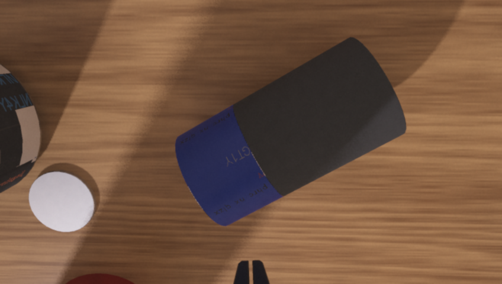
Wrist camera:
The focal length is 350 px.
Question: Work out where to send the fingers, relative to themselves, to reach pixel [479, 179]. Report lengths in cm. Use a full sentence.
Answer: The TCP reaches pixel [479, 179] after a tool-frame translation of 8.5 cm right, 1.0 cm up and 3.8 cm forward.

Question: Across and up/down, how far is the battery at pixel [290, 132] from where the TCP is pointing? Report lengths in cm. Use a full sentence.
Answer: The alignment correction needed for the battery at pixel [290, 132] in the gripper's frame is 1.1 cm right and 3.5 cm up.

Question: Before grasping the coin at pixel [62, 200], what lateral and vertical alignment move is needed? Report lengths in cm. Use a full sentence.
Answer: Relative to where the gripper currently aims, the coin at pixel [62, 200] lies 7.1 cm left and 0.1 cm up.

